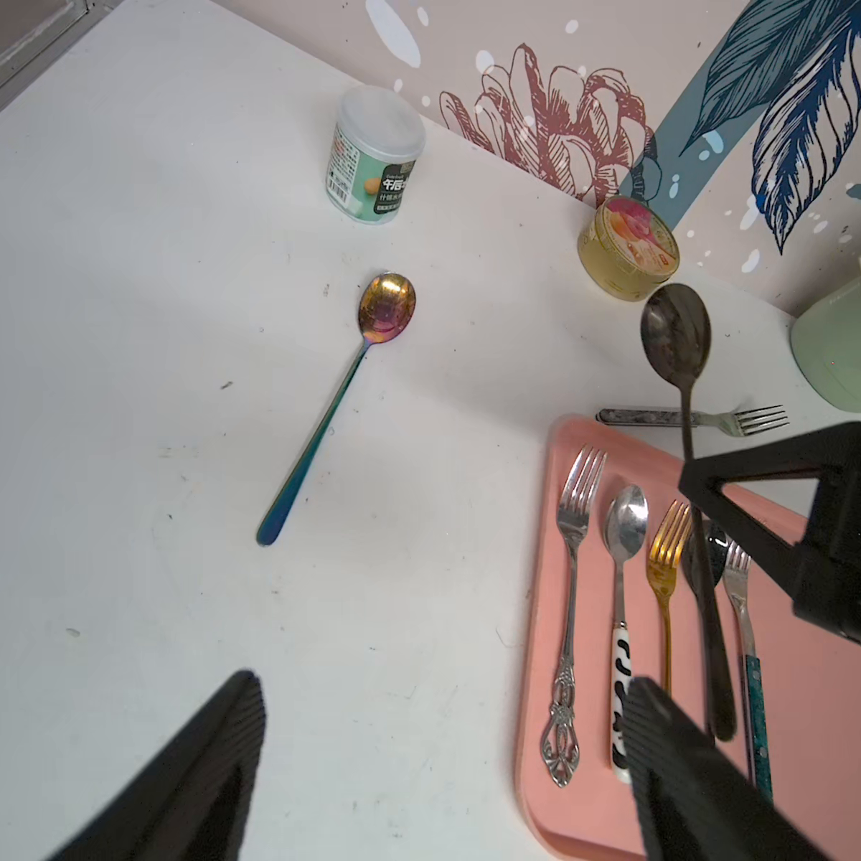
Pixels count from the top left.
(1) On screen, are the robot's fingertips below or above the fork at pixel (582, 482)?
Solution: In the picture, the robot's fingertips are below the fork at pixel (582, 482).
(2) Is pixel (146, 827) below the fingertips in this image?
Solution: Yes.
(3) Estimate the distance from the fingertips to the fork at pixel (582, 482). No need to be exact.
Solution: 0.29m in a straight line.
